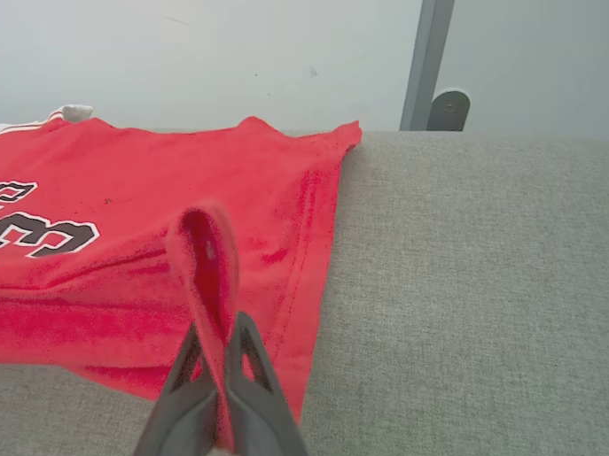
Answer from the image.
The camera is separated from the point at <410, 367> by 0.217 meters.
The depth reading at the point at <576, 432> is 0.199 meters.
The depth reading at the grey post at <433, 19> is 0.464 meters.
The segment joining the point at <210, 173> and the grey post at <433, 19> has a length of 0.306 meters.
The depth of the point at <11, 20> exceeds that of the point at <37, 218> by 0.217 meters.
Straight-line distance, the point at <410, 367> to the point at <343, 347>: 0.032 meters.
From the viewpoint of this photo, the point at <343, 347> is 0.221 meters away.
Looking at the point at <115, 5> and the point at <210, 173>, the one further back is the point at <115, 5>.
